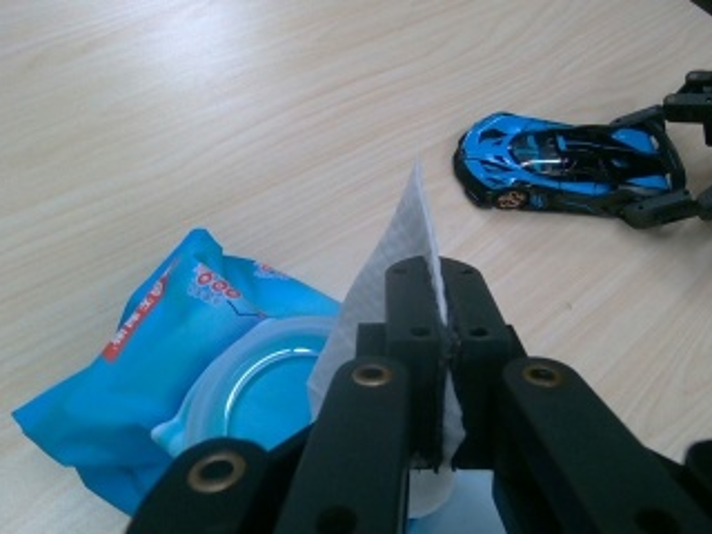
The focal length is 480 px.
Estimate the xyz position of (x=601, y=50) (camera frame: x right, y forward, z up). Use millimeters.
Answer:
(222, 421, 196)

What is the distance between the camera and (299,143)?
32.4cm

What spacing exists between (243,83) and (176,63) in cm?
4.9

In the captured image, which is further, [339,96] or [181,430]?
[339,96]

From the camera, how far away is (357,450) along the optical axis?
57 mm

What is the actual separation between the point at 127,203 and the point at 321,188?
11.3cm

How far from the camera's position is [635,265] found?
0.31m

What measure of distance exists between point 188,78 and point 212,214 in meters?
0.11

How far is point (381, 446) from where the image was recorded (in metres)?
0.06

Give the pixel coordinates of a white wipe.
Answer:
[401, 239]

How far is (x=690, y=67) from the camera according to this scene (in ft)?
1.40

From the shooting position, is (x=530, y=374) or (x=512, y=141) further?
(x=512, y=141)

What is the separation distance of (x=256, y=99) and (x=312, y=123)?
0.140 feet

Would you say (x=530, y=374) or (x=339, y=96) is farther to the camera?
(x=339, y=96)

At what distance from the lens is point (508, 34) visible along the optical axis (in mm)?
412

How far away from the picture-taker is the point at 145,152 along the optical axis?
306 millimetres

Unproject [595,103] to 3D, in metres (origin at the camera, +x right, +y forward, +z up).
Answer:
(0.197, 0.384, 0.134)

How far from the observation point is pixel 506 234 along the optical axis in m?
0.31
